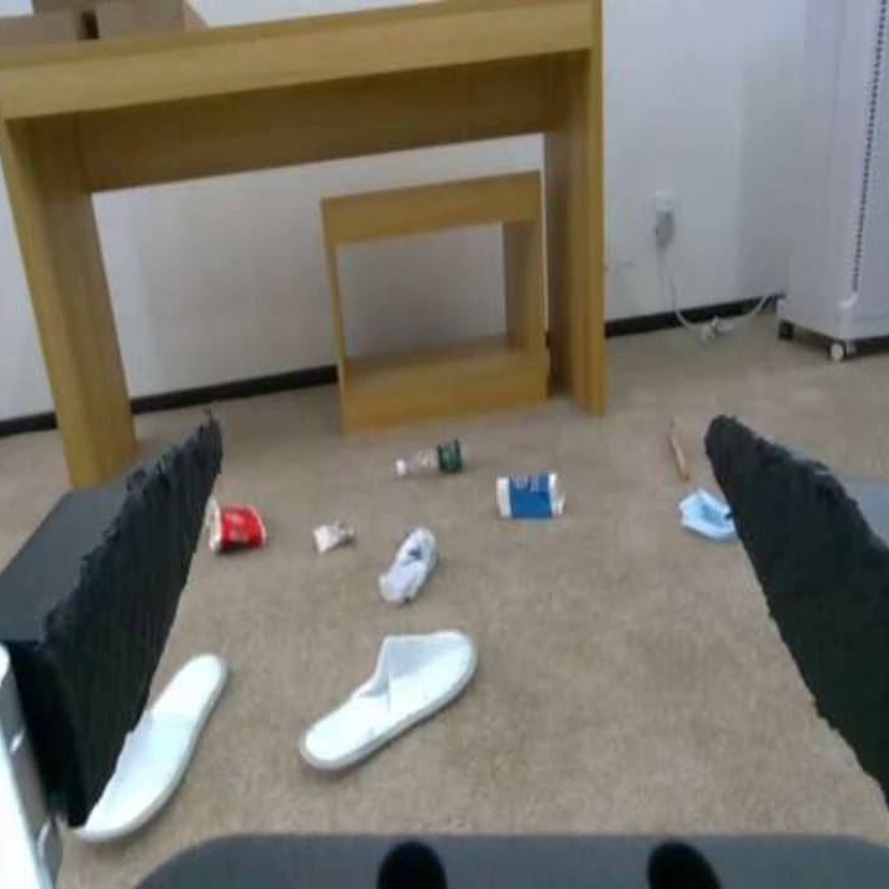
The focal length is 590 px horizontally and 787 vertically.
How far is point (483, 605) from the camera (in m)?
0.94
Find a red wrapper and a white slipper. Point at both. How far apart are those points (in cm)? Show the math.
Red wrapper: at (235, 526), depth ~ 116.1 cm
White slipper: at (420, 674), depth ~ 78.2 cm
Gap across the image ~ 37.9 cm
Depth gap = 116.1 - 78.2 = 37.9 cm
Straight-line distance = sqrt(gap across the image**2 + depth gap**2) = sqrt(37.9**2 + 37.9**2) = 53.6 cm
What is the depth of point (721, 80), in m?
2.00
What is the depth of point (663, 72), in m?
1.98
